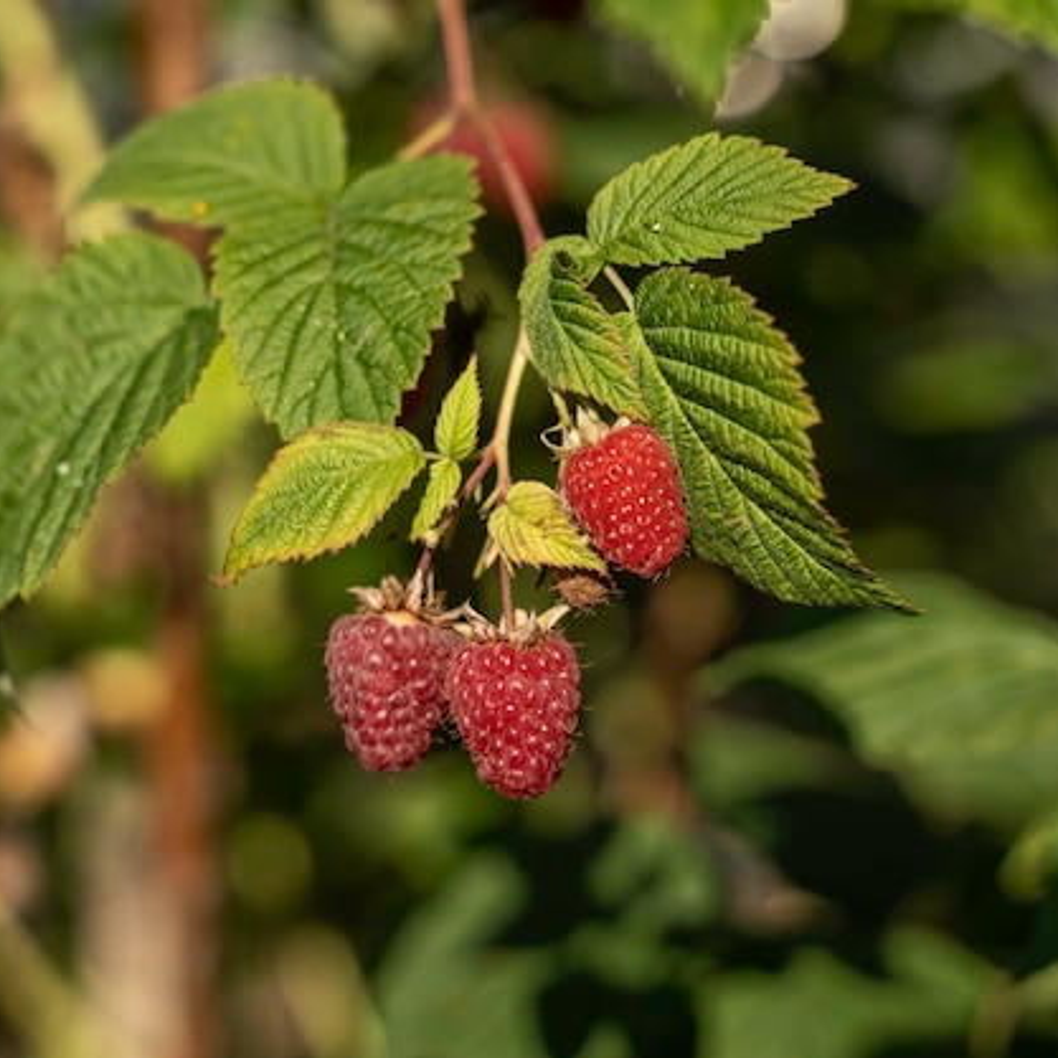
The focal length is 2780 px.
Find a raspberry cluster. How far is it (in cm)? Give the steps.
Pixel: (513, 655)
Edge pixels: (366, 767), (676, 463)
Size in pixels = sqrt((676 - 366)^2 + (767 - 463)^2) = 434 px
True size: about 5.9 cm
Distance from the camera = focal length * true size / size in pixels = 2780 * 5.9 / 434 = 37.8 cm
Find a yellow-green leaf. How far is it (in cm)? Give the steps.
Pixel: (704, 201)
Edge pixels: (589, 227), (838, 176)
Size in pixels = sqrt((838 - 589)^2 + (227 - 176)^2) = 254 px
True size: about 3.3 cm
Distance from the camera = focal length * true size / size in pixels = 2780 * 3.3 / 254 = 36.1 cm
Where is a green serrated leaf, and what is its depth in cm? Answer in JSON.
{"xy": [67, 407], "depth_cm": 41.1}
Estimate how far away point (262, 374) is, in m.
0.379
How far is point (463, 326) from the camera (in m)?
0.399
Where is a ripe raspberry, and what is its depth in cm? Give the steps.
Pixel: (389, 678)
Edge pixels: (386, 579), (389, 770)
Size in pixels = sqrt((389 - 386)^2 + (770 - 579)^2) = 191 px
True size: about 2.6 cm
Distance from the camera = focal length * true size / size in pixels = 2780 * 2.6 / 191 = 37.8 cm
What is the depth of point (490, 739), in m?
0.370
